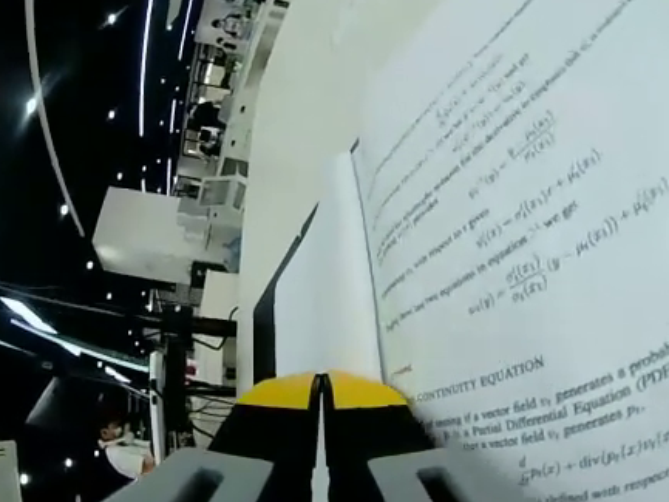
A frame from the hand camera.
The spot at (115, 198) lies at roughly 3.98 m from the camera.
The camera depth at the spot at (212, 288) is 1.87 m.
The distance between the lens and the spot at (448, 221) is 0.09 m.
The real-world distance between the spot at (132, 175) and the spot at (448, 221) is approximately 5.80 m.
